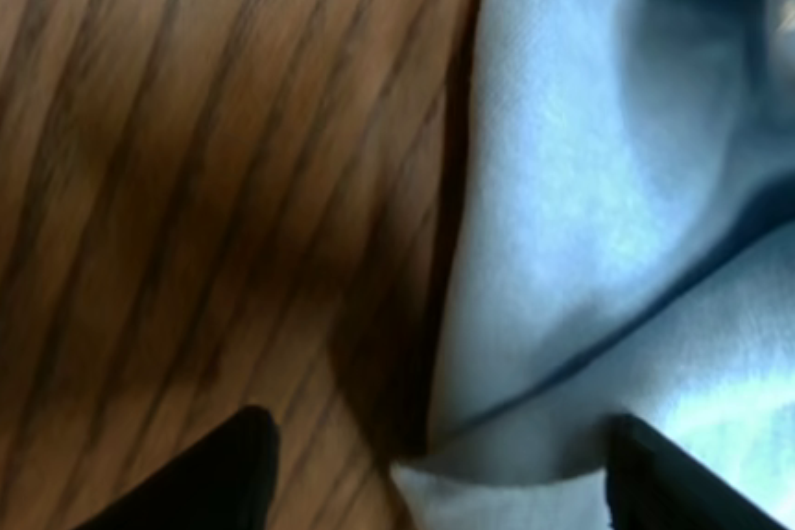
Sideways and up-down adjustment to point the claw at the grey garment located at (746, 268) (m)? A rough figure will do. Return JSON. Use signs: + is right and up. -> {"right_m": 0.06, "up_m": 0.02}
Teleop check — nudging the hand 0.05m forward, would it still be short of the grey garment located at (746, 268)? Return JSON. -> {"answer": false}
